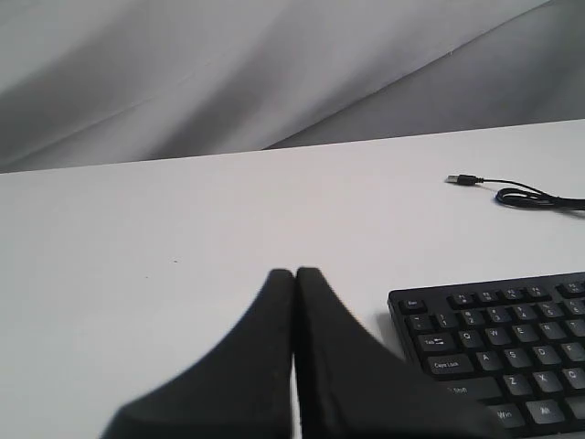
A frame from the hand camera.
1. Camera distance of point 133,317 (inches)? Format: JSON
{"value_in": 14.5}
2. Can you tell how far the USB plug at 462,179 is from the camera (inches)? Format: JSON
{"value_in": 21.9}
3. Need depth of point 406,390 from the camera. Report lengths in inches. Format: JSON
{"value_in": 2.7}
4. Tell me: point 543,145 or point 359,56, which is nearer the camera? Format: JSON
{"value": "point 543,145"}
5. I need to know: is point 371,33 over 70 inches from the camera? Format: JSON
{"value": false}
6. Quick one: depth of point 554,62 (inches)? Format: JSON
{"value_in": 36.0}
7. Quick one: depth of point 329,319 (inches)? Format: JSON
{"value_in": 3.7}
